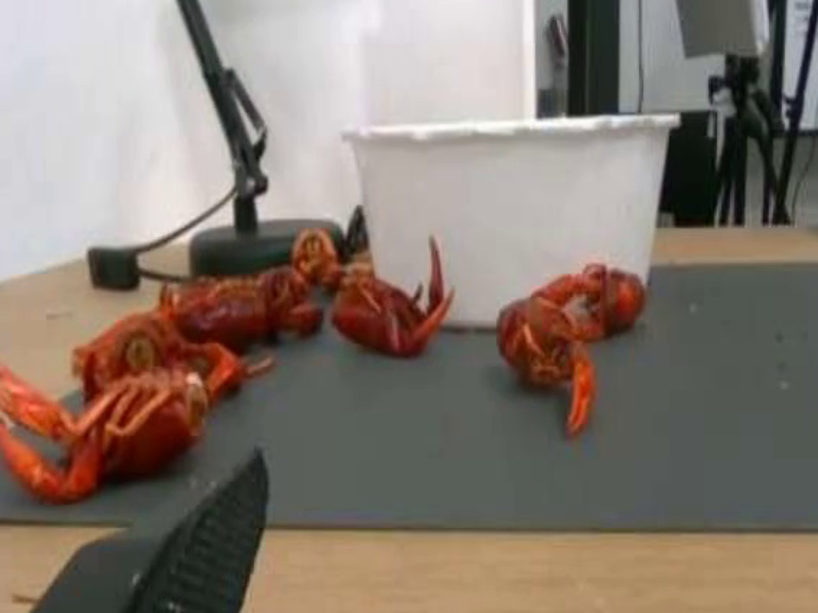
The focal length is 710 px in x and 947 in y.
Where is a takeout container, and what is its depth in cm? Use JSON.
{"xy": [522, 202], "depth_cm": 39.0}
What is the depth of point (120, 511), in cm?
24.0
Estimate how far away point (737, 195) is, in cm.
221.0
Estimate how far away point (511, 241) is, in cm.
39.7
